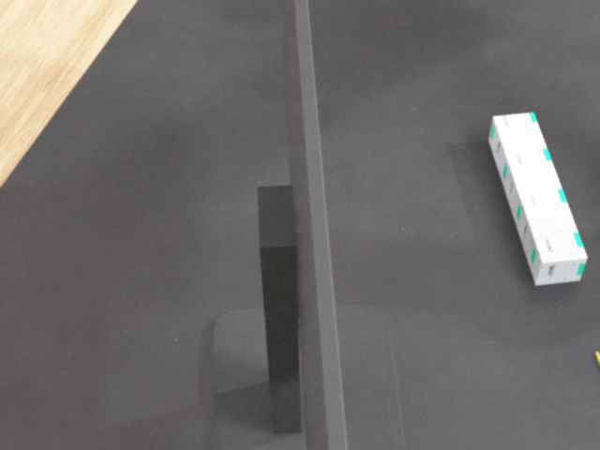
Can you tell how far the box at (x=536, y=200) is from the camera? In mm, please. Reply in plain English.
It's roughly 1040 millimeters from the lens.
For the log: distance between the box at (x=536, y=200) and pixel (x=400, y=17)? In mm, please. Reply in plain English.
They're about 353 millimeters apart.
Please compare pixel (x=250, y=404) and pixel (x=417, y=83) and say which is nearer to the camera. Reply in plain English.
Should be pixel (x=250, y=404).
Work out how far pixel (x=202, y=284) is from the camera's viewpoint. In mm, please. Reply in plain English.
Pixel (x=202, y=284) sits about 1028 millimeters away.
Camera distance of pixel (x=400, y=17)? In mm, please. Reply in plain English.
I'd estimate 1280 millimeters.
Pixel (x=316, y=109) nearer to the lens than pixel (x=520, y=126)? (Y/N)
Y.
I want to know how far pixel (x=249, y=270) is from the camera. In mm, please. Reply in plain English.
That's 1038 millimeters.
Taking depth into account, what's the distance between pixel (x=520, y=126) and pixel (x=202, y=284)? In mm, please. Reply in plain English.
My estimate is 381 millimeters.
